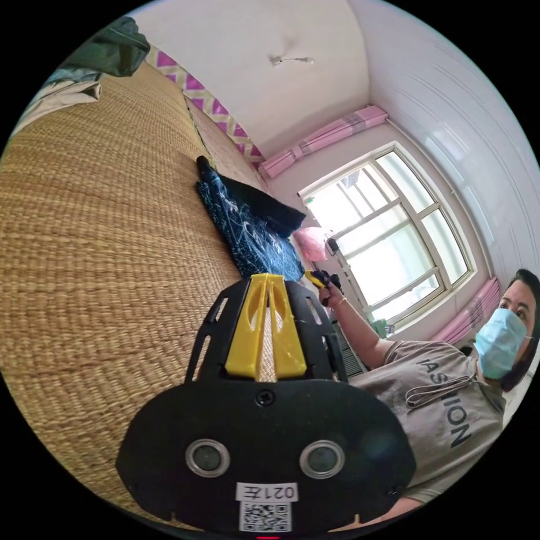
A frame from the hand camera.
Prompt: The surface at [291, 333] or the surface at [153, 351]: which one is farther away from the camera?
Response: The surface at [153, 351]

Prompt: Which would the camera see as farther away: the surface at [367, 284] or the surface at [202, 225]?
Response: The surface at [367, 284]

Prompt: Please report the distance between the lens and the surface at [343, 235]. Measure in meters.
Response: 2.17 meters

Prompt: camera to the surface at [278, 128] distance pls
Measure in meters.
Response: 1.90 meters

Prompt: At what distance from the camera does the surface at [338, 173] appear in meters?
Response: 2.15 meters

